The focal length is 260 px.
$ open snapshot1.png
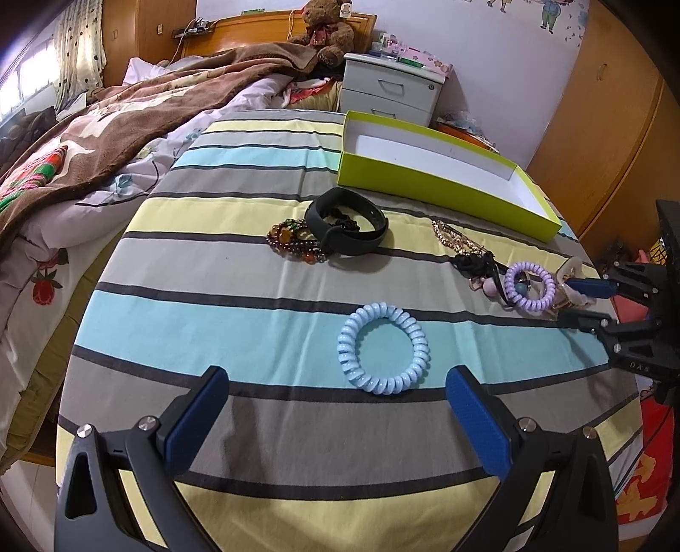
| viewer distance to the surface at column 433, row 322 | 16.0cm |
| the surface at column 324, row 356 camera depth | 13.8cm |
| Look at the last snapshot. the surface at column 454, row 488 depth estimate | 10.0cm |
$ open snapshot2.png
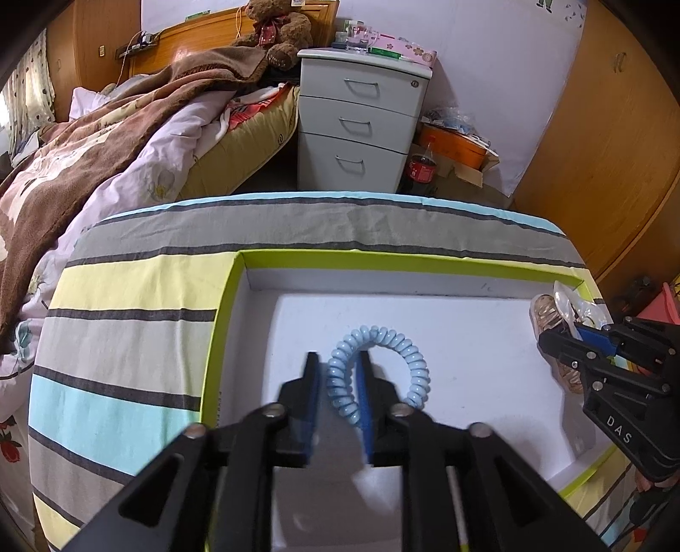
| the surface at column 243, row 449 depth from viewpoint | 5.6cm |
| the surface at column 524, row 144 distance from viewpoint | 86.9cm |
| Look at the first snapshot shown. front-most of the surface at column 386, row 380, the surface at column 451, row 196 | the surface at column 386, row 380 |
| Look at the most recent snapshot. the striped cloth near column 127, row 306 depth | 13.5cm |
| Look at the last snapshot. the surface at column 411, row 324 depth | 14.9cm |
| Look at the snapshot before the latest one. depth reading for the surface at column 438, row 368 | 14.2cm |
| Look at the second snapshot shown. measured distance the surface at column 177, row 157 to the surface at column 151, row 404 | 45.4cm |
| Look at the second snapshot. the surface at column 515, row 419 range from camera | 12.0cm |
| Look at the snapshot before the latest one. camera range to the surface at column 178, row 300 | 14.2cm |
